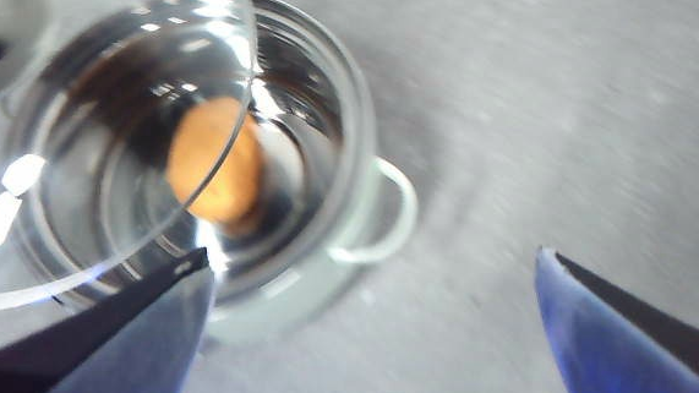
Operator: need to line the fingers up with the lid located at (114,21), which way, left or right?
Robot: left
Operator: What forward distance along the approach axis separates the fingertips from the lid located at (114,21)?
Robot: 28.9 cm
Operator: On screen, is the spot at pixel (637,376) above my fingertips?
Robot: no
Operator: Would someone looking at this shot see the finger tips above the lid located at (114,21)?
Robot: no
